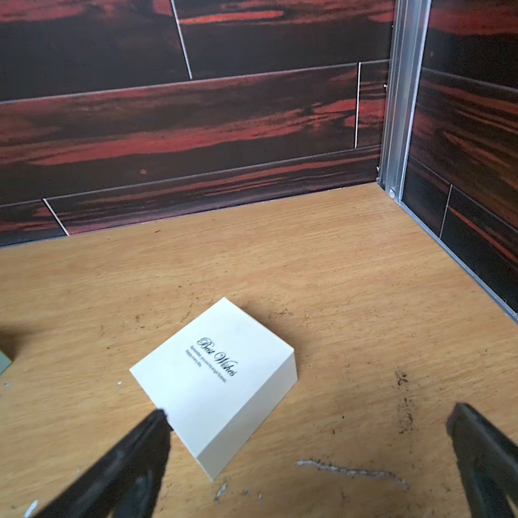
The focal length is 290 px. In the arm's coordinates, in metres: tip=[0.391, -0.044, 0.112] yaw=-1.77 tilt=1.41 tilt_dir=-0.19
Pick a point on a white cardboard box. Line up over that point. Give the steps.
White cardboard box: at (219, 374)
Spot straight below the gripper: below the picture
Offset right in the picture ≈ -0.062 m
Offset up in the picture ≈ 0.064 m
Picture right, in the arm's axes = (cos(yaw), sin(yaw)) = (cos(-1.77), sin(-1.77)) = (-0.198, -0.980)
Picture up, in the arm's axes = (-sin(yaw), cos(yaw)) = (0.980, -0.198)
Move = offset right · picture right + offset up · picture up = -0.062 · (-0.198, -0.980) + 0.064 · (0.980, -0.198) = (0.075, 0.048) m
Target = tip + move = (0.391, -0.044) + (0.075, 0.048) = (0.466, 0.004) m
Distance to move = √(0.075² + 0.048²) = 0.089 m
Lined up to begin with (within 0.02 m)? 0.089 ≥ 0.02, so no
